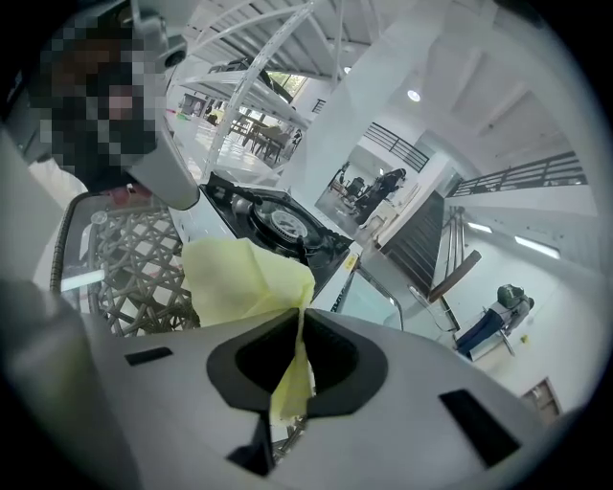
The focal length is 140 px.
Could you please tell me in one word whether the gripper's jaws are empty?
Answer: No
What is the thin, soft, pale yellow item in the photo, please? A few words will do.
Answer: A piece of cloth
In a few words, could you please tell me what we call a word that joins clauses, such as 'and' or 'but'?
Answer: A conjunction
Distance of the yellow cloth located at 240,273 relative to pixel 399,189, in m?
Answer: Approx. 3.69 m
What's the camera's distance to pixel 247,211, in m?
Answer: Approx. 0.19 m
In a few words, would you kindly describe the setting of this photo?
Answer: A large white indoor space
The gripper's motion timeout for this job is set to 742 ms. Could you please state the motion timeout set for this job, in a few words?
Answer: 742 ms
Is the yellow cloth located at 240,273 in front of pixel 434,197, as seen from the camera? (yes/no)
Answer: Yes
